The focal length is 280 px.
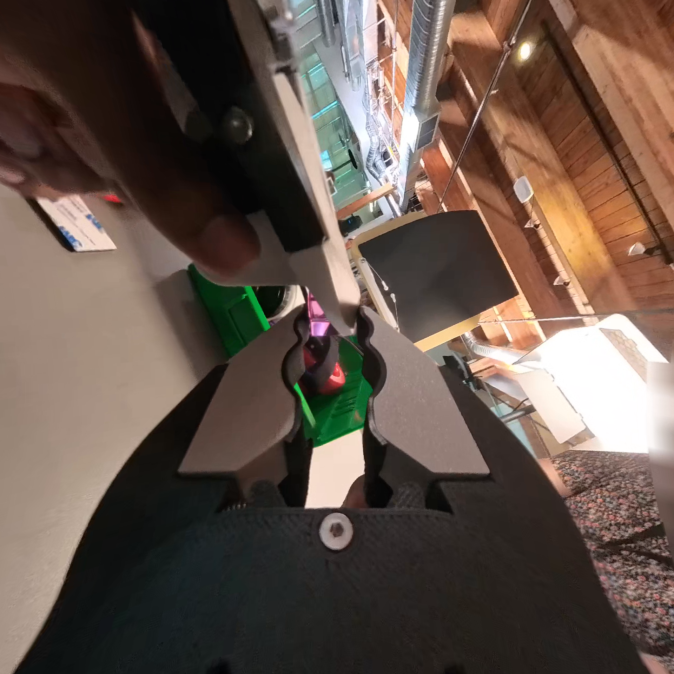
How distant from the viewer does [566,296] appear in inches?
153.84

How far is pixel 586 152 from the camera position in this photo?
2.730 m

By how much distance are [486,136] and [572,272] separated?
2.336m

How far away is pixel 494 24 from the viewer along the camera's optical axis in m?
3.026

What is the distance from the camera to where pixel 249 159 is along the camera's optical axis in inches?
2.69

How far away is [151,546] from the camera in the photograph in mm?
52

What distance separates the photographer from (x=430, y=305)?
0.704 metres

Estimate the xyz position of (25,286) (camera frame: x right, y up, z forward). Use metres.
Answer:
(-0.146, 0.024, 0.133)

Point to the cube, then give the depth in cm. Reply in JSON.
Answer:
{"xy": [317, 321], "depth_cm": 13.6}

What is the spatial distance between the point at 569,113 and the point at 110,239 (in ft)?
13.194

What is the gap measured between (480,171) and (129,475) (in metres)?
5.349

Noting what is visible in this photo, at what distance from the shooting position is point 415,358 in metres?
0.100

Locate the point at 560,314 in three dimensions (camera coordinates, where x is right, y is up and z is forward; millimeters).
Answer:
(3194, 328, 4035)

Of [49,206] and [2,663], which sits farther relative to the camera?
[49,206]

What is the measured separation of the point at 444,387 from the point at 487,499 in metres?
0.034

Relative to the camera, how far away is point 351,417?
265 mm

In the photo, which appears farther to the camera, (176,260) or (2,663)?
(176,260)

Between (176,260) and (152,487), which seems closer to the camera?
(152,487)
